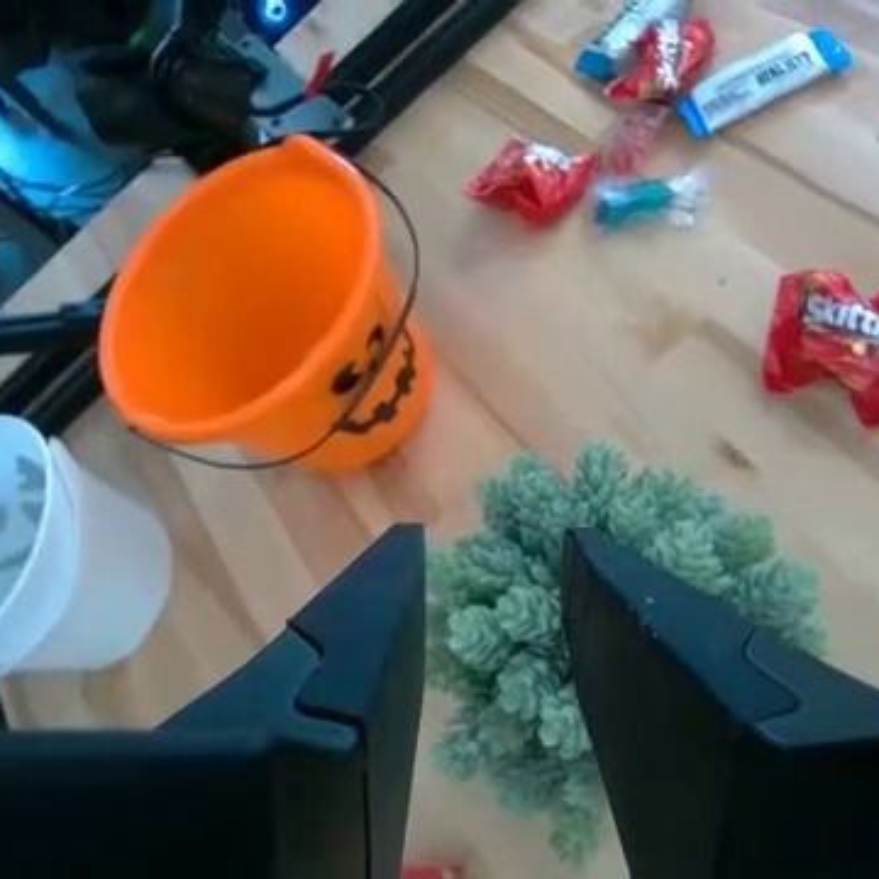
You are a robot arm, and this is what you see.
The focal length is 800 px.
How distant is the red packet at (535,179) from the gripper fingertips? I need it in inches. ~16.3 inches
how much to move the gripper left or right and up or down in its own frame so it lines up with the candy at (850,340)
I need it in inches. 7.0 inches to the right, then 1.2 inches down
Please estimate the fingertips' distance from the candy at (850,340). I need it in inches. ~12.4 inches
